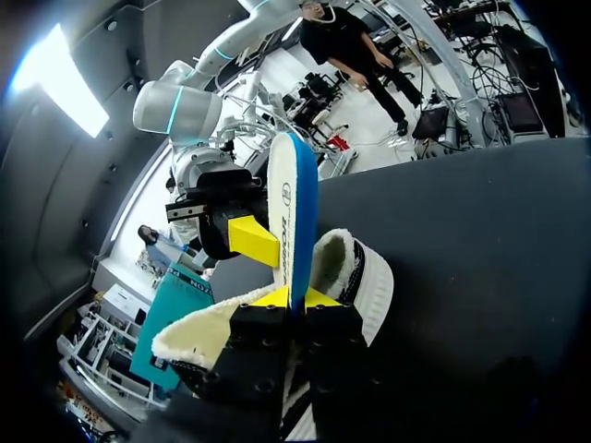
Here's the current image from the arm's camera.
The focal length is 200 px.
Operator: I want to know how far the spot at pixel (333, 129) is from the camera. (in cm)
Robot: 304 centimeters from the camera.
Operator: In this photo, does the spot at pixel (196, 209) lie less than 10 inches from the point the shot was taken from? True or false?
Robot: True.
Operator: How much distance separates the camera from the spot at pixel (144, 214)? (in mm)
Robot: I'd say 3525 millimeters.
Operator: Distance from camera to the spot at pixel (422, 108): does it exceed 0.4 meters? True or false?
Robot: True.
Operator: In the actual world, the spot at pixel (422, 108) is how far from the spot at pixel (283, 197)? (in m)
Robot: Looks like 1.25 meters.
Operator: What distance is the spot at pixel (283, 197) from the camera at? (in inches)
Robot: I'd say 4 inches.
